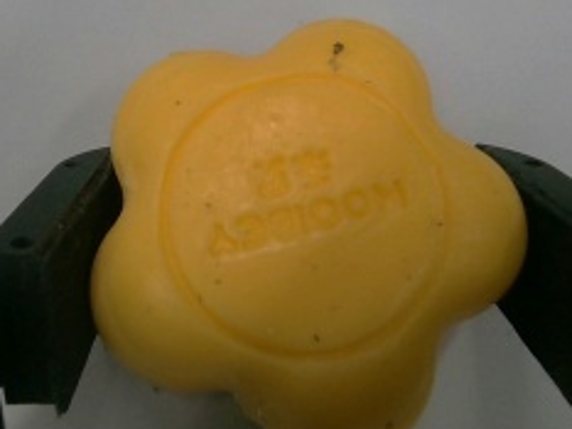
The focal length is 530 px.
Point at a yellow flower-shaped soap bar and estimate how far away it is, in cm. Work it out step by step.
Location: (320, 234)
Edges: (178, 389), (411, 55)
Span in pixels = sqrt((411 - 178)^2 + (389 - 55)^2) = 407 px
True span ≈ 5.2 cm
Depth = focal length * true span / span in pixels = 530 * 5.2 / 407 = 6.8 cm
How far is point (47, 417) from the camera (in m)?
0.095
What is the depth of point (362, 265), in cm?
6.3
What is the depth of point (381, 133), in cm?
6.6
